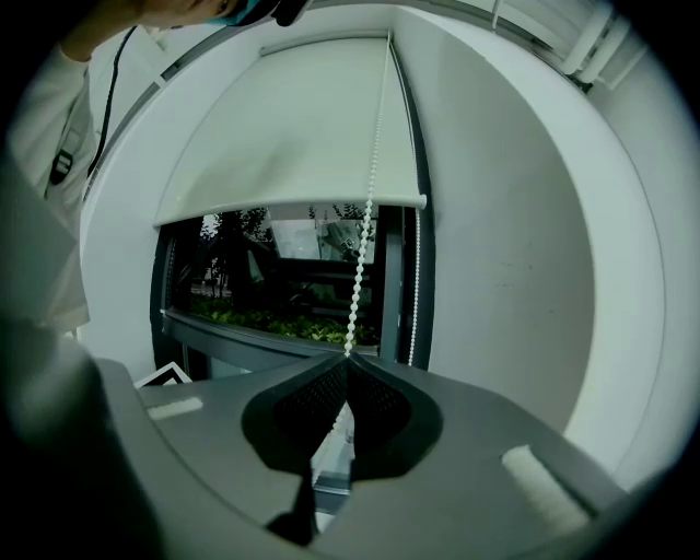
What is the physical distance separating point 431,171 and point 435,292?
0.229 m

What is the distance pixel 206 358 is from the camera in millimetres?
510

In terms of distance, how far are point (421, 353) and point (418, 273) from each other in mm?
133

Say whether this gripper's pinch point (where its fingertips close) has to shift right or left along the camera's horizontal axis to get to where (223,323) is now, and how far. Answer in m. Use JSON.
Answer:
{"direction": "left", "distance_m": 0.311}

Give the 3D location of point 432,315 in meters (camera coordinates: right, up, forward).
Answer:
(0.133, -0.063, 0.253)

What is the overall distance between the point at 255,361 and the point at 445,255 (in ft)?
1.411

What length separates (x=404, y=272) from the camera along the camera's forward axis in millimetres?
308

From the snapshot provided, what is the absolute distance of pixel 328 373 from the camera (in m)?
0.087

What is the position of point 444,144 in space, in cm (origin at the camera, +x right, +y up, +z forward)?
(14.8, 21.1, 20.1)

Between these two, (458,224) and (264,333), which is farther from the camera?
(264,333)

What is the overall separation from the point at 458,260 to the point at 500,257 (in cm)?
7.5

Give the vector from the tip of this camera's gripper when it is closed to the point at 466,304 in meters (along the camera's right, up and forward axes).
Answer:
(0.137, 0.022, 0.058)

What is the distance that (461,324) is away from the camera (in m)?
0.171

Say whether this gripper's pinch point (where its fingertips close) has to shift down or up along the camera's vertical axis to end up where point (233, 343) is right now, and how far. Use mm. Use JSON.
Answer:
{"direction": "down", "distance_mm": 104}

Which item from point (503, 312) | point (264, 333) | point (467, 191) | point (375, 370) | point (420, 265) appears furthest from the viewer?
point (264, 333)

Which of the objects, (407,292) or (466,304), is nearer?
(466,304)

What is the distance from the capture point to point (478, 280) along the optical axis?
0.478 ft

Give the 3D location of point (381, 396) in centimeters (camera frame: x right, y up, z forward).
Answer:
(1.5, -6.3, 7.6)

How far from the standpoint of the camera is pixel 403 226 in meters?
0.310

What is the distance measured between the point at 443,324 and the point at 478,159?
21.5 cm

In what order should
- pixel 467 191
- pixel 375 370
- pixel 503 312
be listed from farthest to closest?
pixel 467 191
pixel 503 312
pixel 375 370

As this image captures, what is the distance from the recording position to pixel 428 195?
273mm

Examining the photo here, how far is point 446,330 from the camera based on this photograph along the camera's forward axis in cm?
20.5

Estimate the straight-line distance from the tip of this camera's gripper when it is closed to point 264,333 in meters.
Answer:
0.303

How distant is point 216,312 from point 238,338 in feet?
1.929

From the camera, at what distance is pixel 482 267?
13.9 cm
